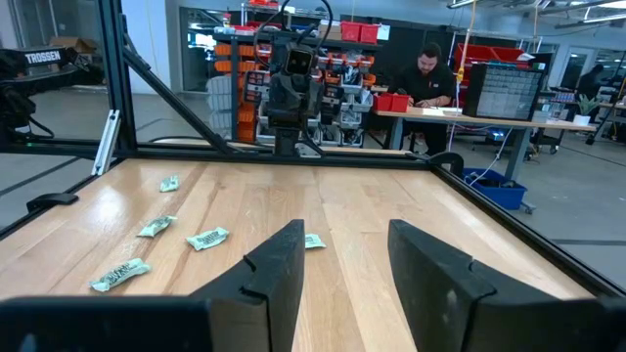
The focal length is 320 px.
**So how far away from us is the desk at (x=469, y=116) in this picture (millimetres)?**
The camera is 2442 millimetres from the desk at (x=469, y=116).

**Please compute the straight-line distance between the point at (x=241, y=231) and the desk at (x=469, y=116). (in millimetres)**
Approximately 2443 millimetres.

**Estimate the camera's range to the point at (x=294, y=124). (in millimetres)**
It's 725 millimetres away.

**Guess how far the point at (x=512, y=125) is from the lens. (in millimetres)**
Estimated at 2407 millimetres.

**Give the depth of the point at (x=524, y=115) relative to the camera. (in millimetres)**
Depth: 2436 millimetres.

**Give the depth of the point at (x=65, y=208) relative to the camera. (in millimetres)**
Around 476 millimetres.

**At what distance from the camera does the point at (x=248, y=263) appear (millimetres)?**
Roughly 71 millimetres.

